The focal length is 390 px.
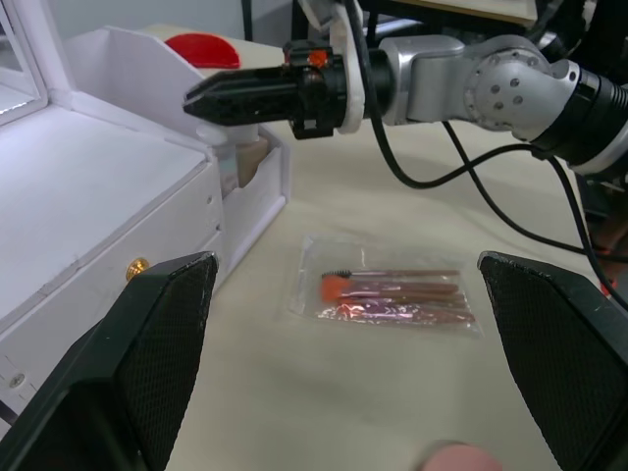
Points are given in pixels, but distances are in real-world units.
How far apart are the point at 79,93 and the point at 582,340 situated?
29.4 centimetres

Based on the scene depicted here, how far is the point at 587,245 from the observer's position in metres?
0.34

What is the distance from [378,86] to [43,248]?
0.683 ft

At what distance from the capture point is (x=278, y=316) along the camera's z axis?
11.79 inches

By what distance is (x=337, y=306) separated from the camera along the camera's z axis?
0.31 m

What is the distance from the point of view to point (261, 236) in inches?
14.37

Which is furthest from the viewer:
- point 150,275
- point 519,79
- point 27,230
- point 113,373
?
point 519,79

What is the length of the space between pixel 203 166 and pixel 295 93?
0.07 m

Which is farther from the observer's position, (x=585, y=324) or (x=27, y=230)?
(x=27, y=230)

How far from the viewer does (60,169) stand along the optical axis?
0.21m

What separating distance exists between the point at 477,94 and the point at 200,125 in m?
0.18

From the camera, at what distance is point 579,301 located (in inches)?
2.64

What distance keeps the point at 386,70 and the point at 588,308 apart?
222 millimetres

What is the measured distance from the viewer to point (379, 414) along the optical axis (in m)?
0.25

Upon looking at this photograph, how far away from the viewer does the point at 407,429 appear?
240 millimetres

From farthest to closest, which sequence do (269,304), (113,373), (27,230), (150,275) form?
(269,304)
(27,230)
(150,275)
(113,373)

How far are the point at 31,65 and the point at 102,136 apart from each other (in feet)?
0.21

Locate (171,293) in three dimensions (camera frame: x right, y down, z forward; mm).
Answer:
(-27, 11, 72)

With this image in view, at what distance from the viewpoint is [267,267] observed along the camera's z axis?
0.34m

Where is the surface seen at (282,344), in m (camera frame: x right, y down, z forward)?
(-0.024, 0.082, 0.281)

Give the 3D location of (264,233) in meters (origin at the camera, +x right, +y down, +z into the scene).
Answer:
(-0.048, 0.000, 0.371)

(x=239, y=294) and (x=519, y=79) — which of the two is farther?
(x=239, y=294)

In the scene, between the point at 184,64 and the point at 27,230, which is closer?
the point at 27,230
